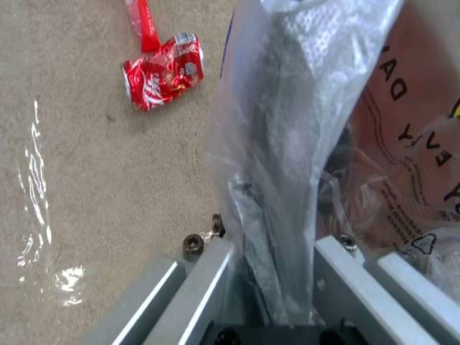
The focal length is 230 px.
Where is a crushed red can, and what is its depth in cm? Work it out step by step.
Location: (157, 78)
Endpoints: (126, 92), (202, 53)
Size in the image = √((202 - 126)² + (92 - 53)²) = 85 px
Physical size ≈ 13.1 cm
Distance from the camera = focal length × physical size / size in the image = 230 × 13.1 / 85 = 35.4 cm
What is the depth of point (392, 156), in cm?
16.3
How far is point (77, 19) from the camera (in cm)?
35.9
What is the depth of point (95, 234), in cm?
35.7
